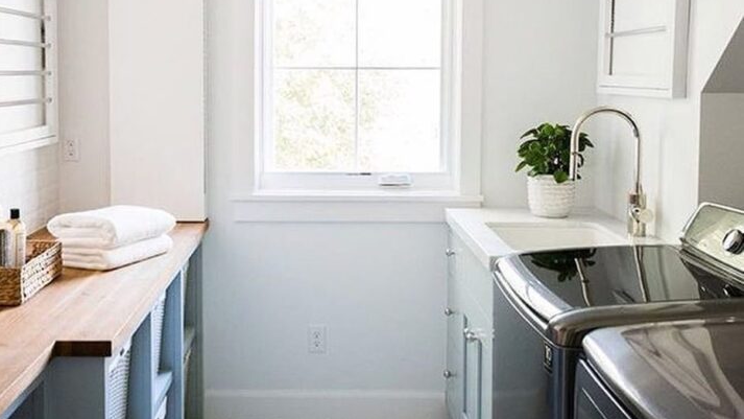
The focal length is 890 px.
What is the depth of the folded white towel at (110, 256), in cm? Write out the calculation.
Edges: (61, 260), (172, 247)
Actual span ≈ 32.1 cm
Span in the image = √((172 - 61)² + (260 - 247)²) = 112 px
Depth = focal length × actual span / span in the image = 890 × 32.1 / 112 = 255.1 cm
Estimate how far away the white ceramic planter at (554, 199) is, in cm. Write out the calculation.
Edges: (526, 196), (575, 196)
Actual span ≈ 17.1 cm
Span in the image = 575 - 526 = 49 px
Depth = focal length × actual span / span in the image = 890 × 17.1 / 49 = 310.6 cm
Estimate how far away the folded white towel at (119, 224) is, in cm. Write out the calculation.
Edges: (54, 237), (174, 217)
Actual span ≈ 35.6 cm
Span in the image = √((174 - 54)² + (237 - 217)²) = 122 px
Depth = focal length × actual span / span in the image = 890 × 35.6 / 122 = 259.7 cm
